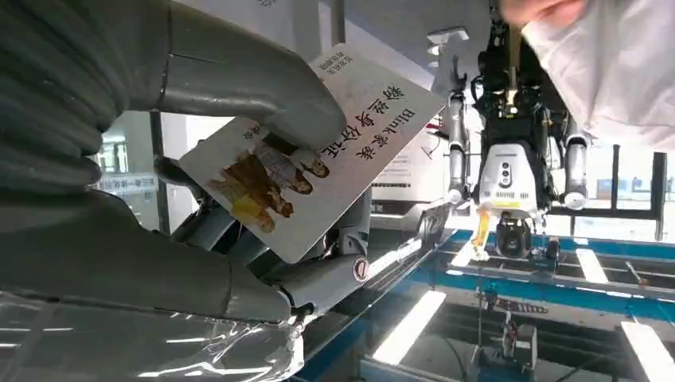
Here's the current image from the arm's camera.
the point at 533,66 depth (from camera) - 1.7m.
